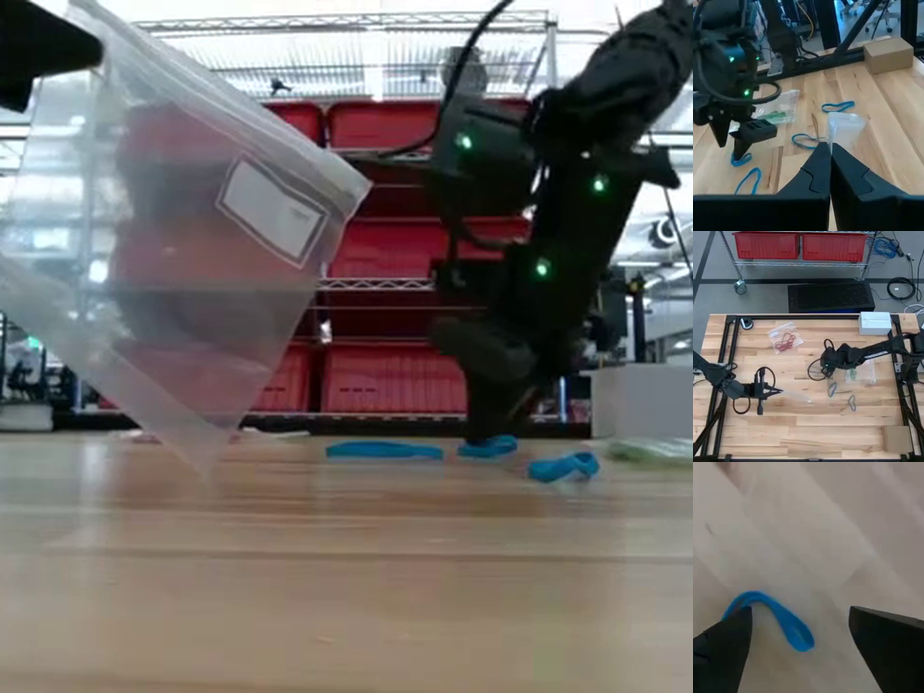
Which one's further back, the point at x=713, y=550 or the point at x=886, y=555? Depth comparison of the point at x=713, y=550 and the point at x=886, y=555: the farther is the point at x=886, y=555.
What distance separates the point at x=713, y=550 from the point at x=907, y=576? The point at x=713, y=550 and the point at x=907, y=576 are 13.0 centimeters apart.
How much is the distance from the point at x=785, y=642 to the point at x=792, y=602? distance from the point at x=785, y=642 to the point at x=792, y=602 is roughly 2.4 centimeters
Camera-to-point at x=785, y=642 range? The distance between the lens and the point at x=785, y=642 is 11.9 centimeters.
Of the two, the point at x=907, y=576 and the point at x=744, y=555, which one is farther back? Seen from the camera, of the point at x=907, y=576 and the point at x=744, y=555 the further one is the point at x=907, y=576.
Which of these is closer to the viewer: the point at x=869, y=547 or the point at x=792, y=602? Of the point at x=869, y=547 and the point at x=792, y=602, the one in front from the camera's view is the point at x=792, y=602.
